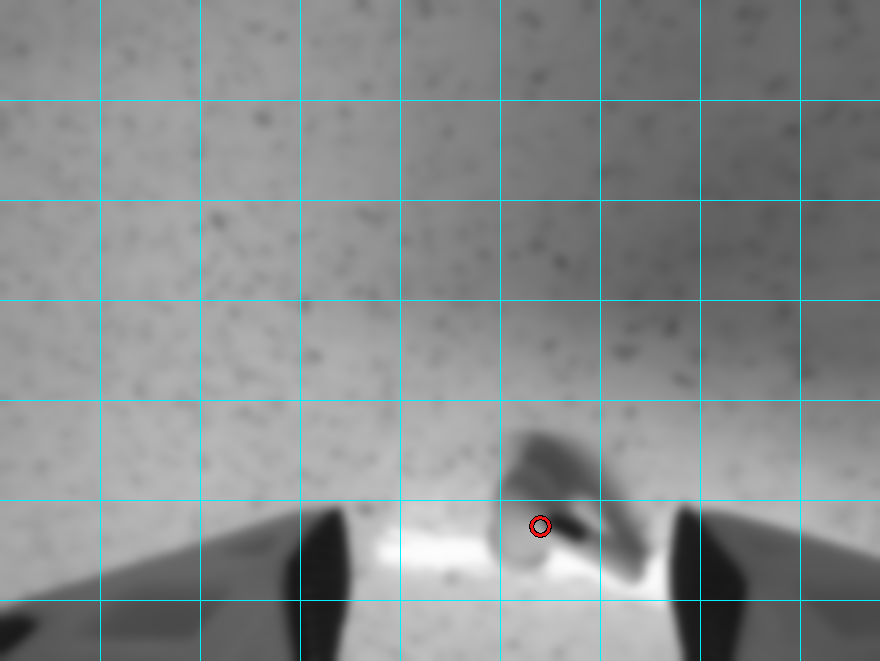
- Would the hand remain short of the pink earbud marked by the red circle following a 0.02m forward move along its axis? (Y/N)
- Y
